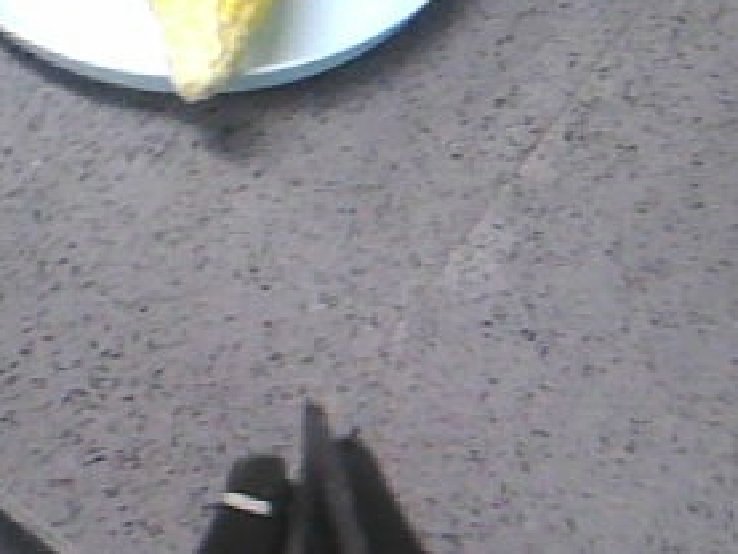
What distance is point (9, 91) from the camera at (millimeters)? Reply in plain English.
The depth is 367 mm.
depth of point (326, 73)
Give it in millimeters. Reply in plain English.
Roughly 382 mm.
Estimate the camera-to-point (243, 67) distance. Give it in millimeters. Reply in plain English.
Estimated at 367 mm.
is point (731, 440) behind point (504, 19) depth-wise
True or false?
False
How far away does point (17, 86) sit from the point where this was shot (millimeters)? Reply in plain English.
367 mm, roughly.
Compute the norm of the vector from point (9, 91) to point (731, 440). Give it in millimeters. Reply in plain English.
It comes to 216 mm.
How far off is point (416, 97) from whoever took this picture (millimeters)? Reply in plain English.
I'd estimate 381 mm.
